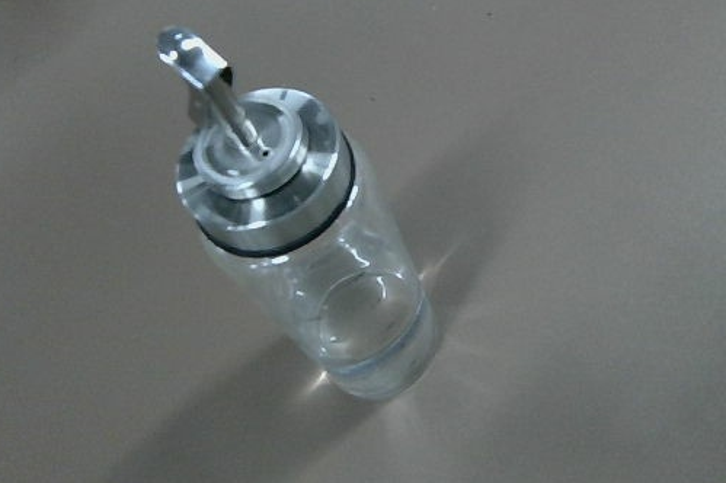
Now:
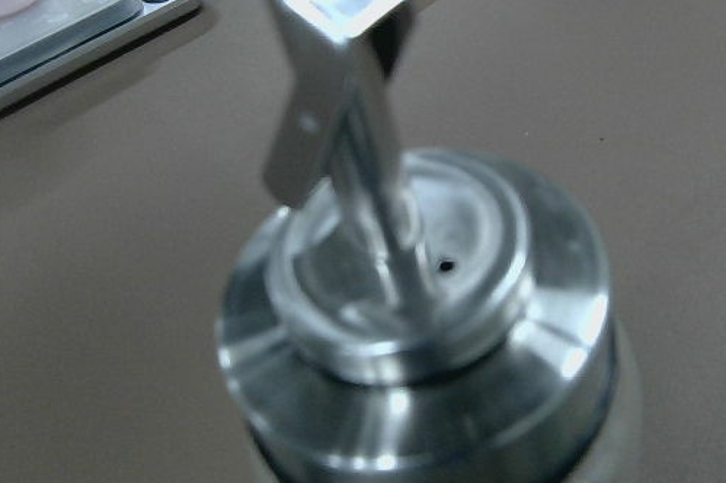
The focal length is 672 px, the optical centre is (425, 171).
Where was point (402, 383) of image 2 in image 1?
[256, 196]
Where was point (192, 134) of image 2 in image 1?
[172, 1]
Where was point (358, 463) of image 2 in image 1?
[235, 224]
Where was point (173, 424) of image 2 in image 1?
[176, 220]
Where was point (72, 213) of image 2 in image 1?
[84, 67]
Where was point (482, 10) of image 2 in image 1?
out of view
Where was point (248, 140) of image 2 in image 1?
[217, 7]
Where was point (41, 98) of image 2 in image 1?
out of view
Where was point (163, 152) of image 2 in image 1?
[150, 16]
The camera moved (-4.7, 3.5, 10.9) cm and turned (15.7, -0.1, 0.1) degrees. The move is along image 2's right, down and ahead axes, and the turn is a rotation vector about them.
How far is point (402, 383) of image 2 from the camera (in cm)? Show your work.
Match in image 1: (256, 196)
Lens distortion: small
Without the rotation = (256, 196) rotated by (-15.7, 0.1, -0.1) degrees = (249, 387)
Parallax in x = 249 - 402 = -153 px
Pixels from centre = 249 - 425 = -176 px
Depth = (focal length * move right - pixels from centre * move ahead) / parallax = (672 * (-4.7) - (-176) * 10.9) / (-153) = (-3158.4 - (-1918.4)) / (-153) = -1240 / (-153) = 8.1 cm
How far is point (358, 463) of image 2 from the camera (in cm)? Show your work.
Match in image 1: (235, 224)
Lens distortion: small
Without the rotation = (235, 224) rotated by (-15.7, 0.1, -0.1) degrees = (225, 419)
Parallax in x = 225 - 358 = -133 px
Pixels from centre = 225 - 425 = -200 px
Depth = (focal length * move right - pixels from centre * move ahead) / parallax = (672 * (-4.7) - (-200) * 10.9) / (-133) = (-3158.4 - (-2180)) / (-133) = -978.4 / (-133) = 7.4 cm
